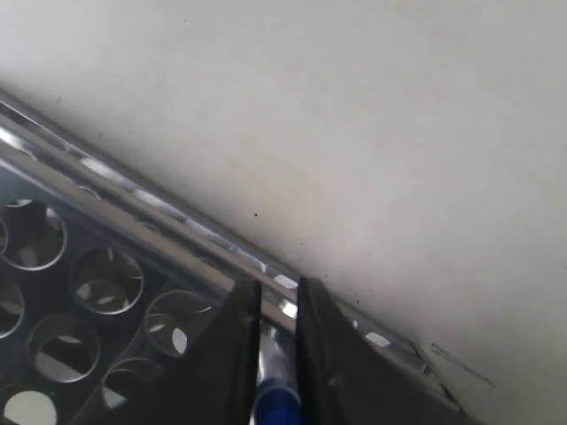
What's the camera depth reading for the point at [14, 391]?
13.6 cm
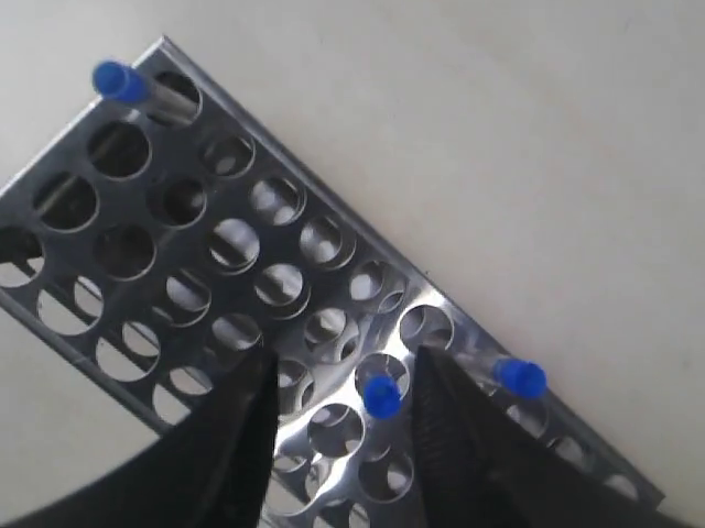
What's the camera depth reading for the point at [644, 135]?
32.4 cm
